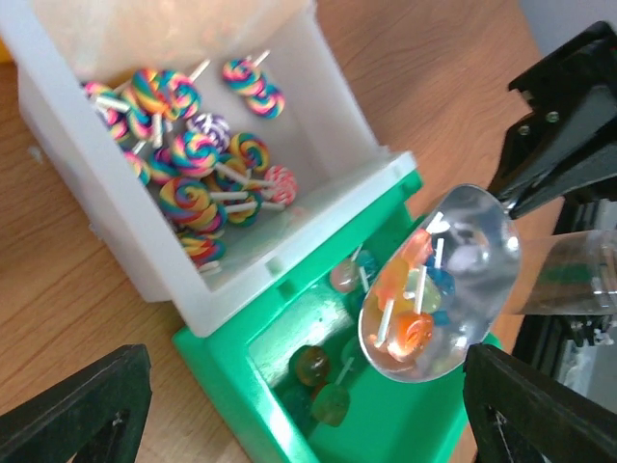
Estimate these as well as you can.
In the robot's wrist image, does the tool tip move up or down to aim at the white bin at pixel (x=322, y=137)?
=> Up
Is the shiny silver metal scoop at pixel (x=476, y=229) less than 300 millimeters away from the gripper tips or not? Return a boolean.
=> True
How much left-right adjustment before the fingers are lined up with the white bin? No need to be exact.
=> Right 10 millimeters
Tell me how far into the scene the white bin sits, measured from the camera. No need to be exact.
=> 250 millimeters
